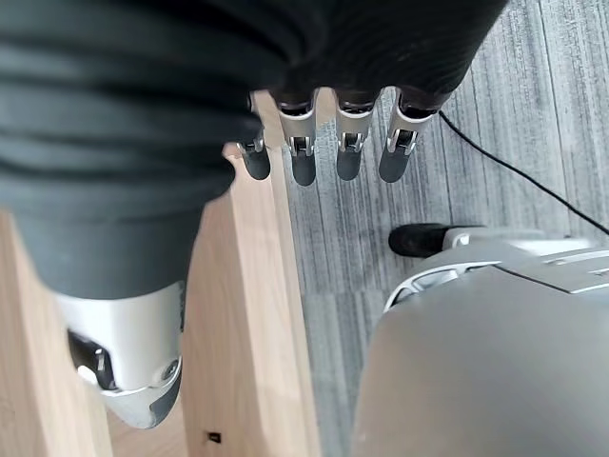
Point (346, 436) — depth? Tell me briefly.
Roughly 668mm from the viewpoint.

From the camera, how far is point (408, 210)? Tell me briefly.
594mm or so.

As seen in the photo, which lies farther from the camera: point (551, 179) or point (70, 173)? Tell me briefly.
That would be point (551, 179).

